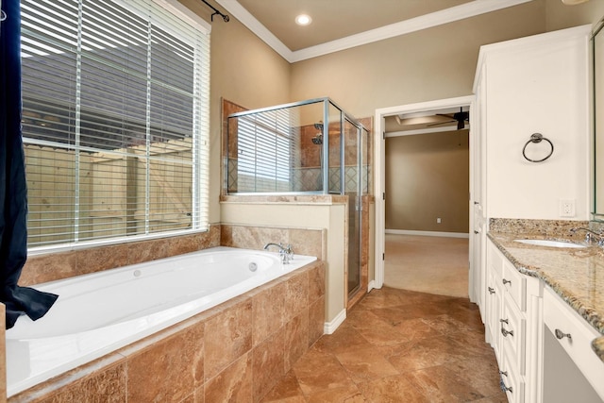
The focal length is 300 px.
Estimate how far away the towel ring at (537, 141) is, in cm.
192.0
